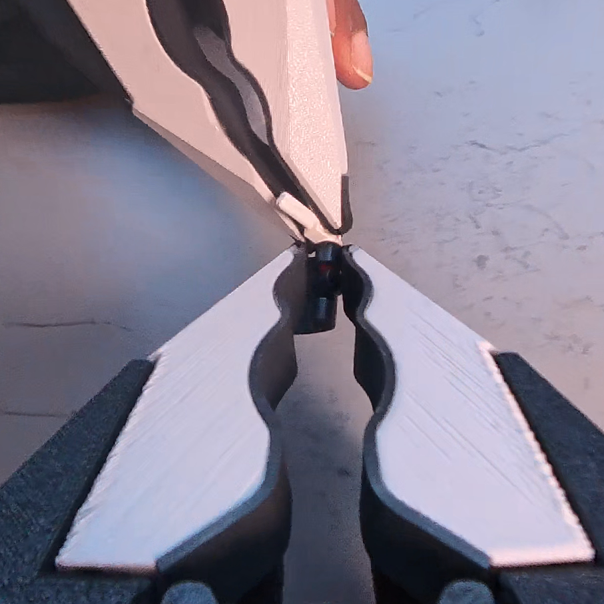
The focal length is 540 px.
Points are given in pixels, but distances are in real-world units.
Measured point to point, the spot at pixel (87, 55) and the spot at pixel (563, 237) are 164 millimeters apart.
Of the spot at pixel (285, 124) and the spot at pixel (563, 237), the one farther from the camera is the spot at pixel (563, 237).
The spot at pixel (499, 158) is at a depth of 210 millimeters.
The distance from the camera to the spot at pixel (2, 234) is 257 millimeters.
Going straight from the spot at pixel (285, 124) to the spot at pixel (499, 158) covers 113 millimeters.
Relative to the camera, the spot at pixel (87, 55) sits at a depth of 155 millimeters.
